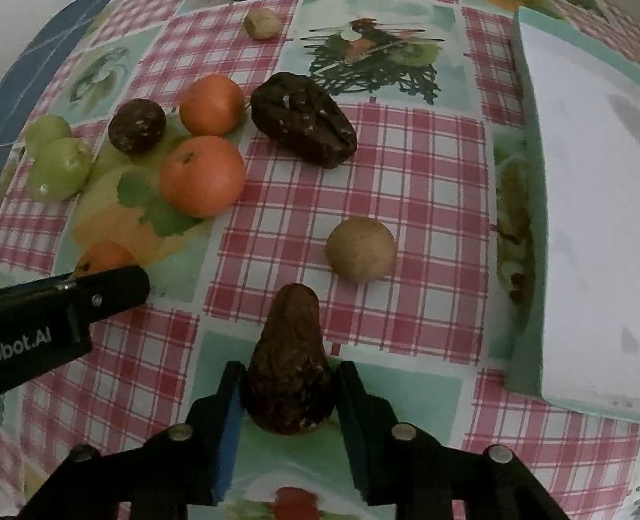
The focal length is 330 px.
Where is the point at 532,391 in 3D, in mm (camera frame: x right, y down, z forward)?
(76, 43, 91)

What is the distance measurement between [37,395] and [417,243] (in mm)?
235

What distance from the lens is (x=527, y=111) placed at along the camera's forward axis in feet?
0.440

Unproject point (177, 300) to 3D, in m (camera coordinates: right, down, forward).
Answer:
(-0.067, 0.019, 0.145)

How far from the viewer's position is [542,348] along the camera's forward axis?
0.299 feet

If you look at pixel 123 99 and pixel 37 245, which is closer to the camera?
pixel 37 245

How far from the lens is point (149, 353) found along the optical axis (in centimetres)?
13.8

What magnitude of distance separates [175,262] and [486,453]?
0.152 meters

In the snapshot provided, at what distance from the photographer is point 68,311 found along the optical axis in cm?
6.5

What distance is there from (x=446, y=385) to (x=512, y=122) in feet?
0.474

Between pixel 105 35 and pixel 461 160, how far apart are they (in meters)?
0.379

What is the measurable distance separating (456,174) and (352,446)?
128mm

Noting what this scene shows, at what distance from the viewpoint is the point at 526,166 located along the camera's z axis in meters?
0.144

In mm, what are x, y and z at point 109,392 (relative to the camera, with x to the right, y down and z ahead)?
(-108, 67, 134)

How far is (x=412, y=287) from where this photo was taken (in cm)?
13.5

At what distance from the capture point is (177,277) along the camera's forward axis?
149 mm

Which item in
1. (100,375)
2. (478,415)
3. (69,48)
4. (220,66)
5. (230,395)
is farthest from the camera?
(69,48)

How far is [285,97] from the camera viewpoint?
0.136 metres

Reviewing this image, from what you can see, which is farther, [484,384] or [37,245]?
[37,245]

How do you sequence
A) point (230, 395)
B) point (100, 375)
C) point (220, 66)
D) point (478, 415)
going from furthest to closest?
point (220, 66) > point (100, 375) > point (478, 415) > point (230, 395)

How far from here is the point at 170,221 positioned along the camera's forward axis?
159 millimetres

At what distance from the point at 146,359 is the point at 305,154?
124 millimetres
